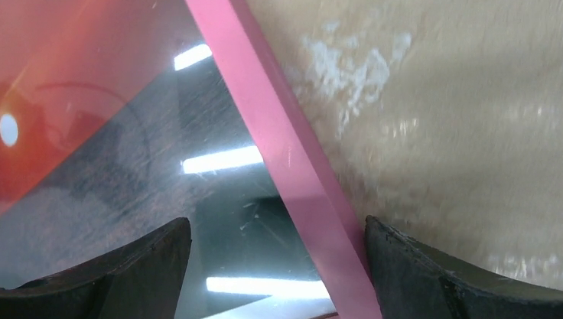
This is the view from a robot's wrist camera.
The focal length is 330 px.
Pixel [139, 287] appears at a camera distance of 9.3 cm.
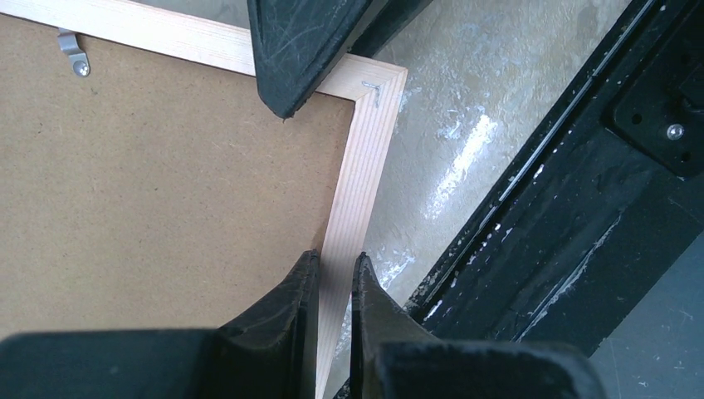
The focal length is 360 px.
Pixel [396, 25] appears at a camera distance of 13.3 cm.
